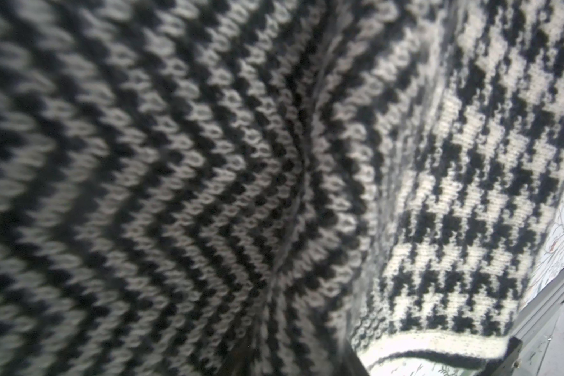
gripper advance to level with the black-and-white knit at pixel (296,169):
1.9 cm
